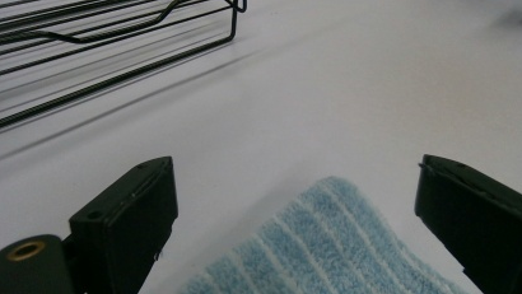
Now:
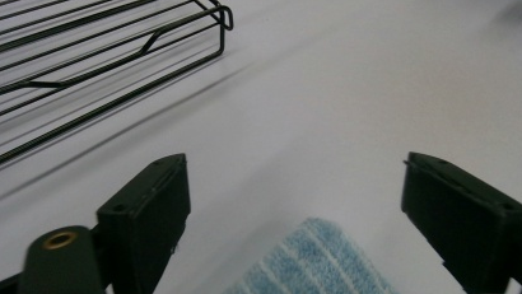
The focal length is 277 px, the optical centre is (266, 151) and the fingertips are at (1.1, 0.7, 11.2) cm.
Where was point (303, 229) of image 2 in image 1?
[318, 184]
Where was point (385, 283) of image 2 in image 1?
[401, 243]
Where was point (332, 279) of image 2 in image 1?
[349, 233]
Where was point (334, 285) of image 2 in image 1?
[350, 240]
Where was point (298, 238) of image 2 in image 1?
[313, 192]
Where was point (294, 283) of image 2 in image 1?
[309, 235]
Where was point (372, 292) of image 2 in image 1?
[389, 250]
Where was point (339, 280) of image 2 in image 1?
[355, 235]
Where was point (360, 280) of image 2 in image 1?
[377, 237]
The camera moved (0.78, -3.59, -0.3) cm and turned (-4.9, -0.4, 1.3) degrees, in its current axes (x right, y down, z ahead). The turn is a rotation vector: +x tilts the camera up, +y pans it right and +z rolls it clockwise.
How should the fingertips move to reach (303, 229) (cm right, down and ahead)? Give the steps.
In image 1: (318, 184)
Lens distortion: small
Corrected for the turn = (318, 184) rotated by (4.9, 0.4, -1.3) degrees = (320, 159)
Parallax in y = 159 − 229 = -70 px
Pixels from centre = 159 − 151 = 8 px
Depth = (focal length × move down − pixels from centre × move ahead) ÷ parallax = (277 × (-3.59) − 8 × (-0.3)) ÷ (-70) = (-994.43 − (-2.4)) ÷ (-70) = -992.03 ÷ (-70) = 14.2 cm
Right of the camera = (x − centre x) × depth ÷ focal length = (303 − 266) × 14.2 ÷ 277 = 1.9 cm
Down from the camera = (y − centre y) × depth ÷ focal length = (229 − 151) × 14.2 ÷ 277 = 4.0 cm
From the fingertips = (right, down, depth) − fingertips = (1.9, 4.0, 14.2) − (1.1, 0.7, 11.2) = (0.8, 3.3, 3.0) cm
If I closed now, would that point be between the fingertips? no
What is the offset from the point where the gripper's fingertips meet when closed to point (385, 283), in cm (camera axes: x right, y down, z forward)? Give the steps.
In image 1: (401, 243)
Lens distortion: small
Corrected for the turn = (401, 243) rotated by (4.9, 0.4, -1.3) degrees = (402, 215)
Parallax in y = 215 − 283 = -68 px
Pixels from centre = 215 − 151 = 64 px
Depth = (focal length × move down − pixels from centre × move ahead) ÷ parallax = (277 × (-3.59) − 64 × (-0.3)) ÷ (-68) = (-994.43 − (-19.2)) ÷ (-68) = -975.23 ÷ (-68) = 14.3 cm
Right of the camera = (x − centre x) × depth ÷ focal length = (385 − 266) × 14.3 ÷ 277 = 6.1 cm
Down from the camera = (y − centre y) × depth ÷ focal length = (283 − 151) × 14.3 ÷ 277 = 6.8 cm
From the fingertips = (right, down, depth) − fingertips = (6.1, 6.8, 14.3) − (1.1, 0.7, 11.2) = (5.0, 6.1, 3.1) cm
If I closed now, would that point be between the fingertips? no
